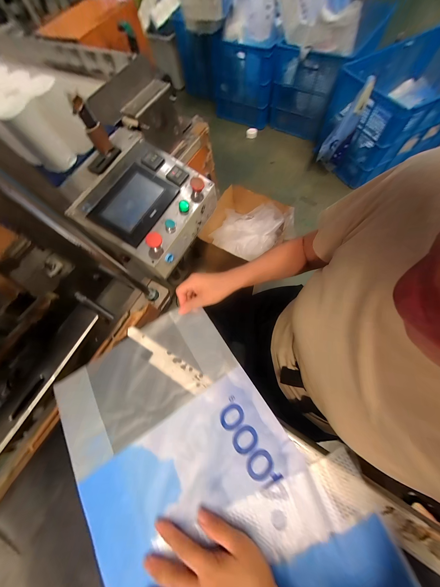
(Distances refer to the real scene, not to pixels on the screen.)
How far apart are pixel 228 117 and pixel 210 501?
2748mm

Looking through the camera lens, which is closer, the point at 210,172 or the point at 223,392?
the point at 223,392

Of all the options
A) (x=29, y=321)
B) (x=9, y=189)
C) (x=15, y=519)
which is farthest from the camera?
(x=29, y=321)

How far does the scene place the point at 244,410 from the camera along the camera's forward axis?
0.991 feet

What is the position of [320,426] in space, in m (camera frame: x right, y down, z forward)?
(0.208, 0.276, 0.383)

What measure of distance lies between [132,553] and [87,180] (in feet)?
2.524

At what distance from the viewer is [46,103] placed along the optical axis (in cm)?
41.8

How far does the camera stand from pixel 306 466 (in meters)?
0.270

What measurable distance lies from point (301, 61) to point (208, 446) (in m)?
2.255

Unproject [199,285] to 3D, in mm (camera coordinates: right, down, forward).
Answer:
(-38, -15, 348)

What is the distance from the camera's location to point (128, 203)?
0.492 m

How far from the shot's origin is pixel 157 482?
0.277m

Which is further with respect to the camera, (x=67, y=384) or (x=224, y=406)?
(x=67, y=384)

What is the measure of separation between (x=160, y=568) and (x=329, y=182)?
2.001 meters

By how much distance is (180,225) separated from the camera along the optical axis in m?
0.508

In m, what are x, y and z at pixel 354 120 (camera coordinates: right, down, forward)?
(0.835, -1.071, 1.145)

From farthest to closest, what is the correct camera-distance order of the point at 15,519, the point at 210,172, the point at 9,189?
the point at 210,172 → the point at 15,519 → the point at 9,189

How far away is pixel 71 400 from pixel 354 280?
1.603 ft

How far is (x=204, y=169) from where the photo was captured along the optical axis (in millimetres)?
874

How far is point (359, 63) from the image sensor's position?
1.170 m

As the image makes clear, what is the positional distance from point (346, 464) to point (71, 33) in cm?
200.3

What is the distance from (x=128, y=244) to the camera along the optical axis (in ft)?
1.556

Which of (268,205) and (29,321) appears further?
(268,205)
